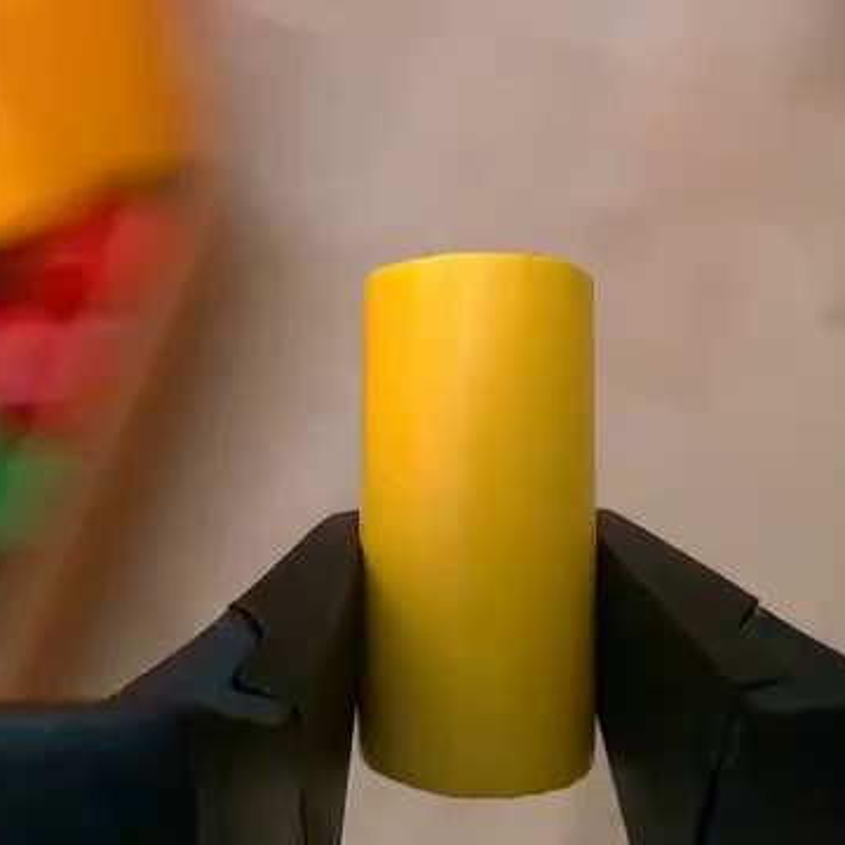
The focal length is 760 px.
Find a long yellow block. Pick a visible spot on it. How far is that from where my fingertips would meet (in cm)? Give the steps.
Where the fingertips would meet: pixel (459, 563), depth ~ 11.0 cm
Long yellow block: pixel (480, 496), depth ~ 8.0 cm
Forward = object depth - fingertip depth = 8.0 - 11.0 = -3.0 cm
Right of the fingertips ~ -0.1 cm
Down from the fingertips ~ -1.2 cm
Distance = sqrt(forward**2 + right**2 + down**2) = sqrt((-3.0)**2 + (-0.1)**2 + (-1.2)**2) = 3.2 cm
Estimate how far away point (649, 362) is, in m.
0.213
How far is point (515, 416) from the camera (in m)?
0.081
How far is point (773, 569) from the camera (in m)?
0.203
